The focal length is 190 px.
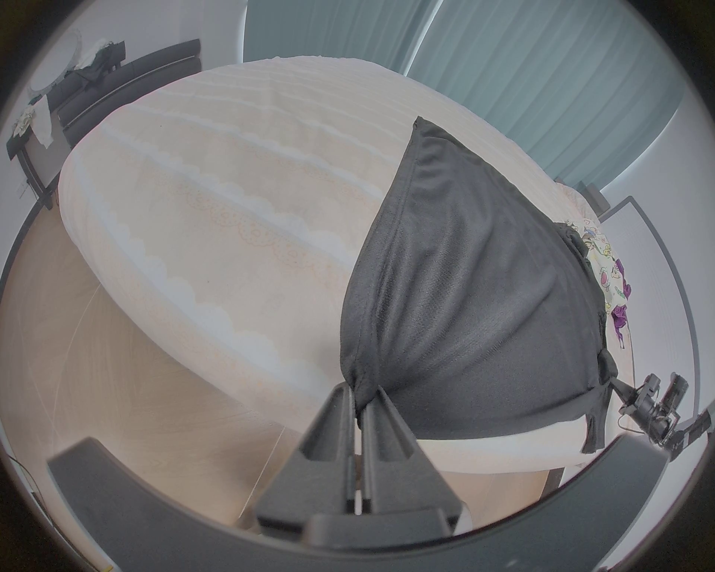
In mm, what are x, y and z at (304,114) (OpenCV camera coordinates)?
(-71, -236, 207)

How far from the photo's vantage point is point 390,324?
114mm

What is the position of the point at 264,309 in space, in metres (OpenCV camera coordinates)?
(-0.051, 0.013, 0.101)

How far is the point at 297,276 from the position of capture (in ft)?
0.373

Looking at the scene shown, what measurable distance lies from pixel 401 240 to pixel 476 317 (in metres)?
0.083

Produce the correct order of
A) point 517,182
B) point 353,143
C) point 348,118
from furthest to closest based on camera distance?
1. point 517,182
2. point 348,118
3. point 353,143

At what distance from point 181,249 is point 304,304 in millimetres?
91

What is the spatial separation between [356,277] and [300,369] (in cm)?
6.4

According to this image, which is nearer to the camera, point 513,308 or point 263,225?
point 263,225

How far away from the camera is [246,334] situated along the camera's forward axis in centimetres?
9.5

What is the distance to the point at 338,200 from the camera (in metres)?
0.148

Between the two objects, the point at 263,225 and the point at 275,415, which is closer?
the point at 275,415

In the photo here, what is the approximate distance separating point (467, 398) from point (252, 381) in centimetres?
13.9

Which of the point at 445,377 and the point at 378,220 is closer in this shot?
the point at 445,377

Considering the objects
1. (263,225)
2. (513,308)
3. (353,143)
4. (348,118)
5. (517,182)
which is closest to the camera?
(263,225)

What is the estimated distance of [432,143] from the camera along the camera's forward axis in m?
0.241

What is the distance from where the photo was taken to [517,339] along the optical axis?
5.49 inches

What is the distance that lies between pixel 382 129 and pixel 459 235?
21.2cm

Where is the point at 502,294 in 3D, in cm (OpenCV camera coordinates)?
(13.2, 0.8, 14.9)

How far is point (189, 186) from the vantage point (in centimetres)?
11.7

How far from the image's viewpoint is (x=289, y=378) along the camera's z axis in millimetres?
94

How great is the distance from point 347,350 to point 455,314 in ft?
0.268

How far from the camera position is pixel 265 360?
0.094m
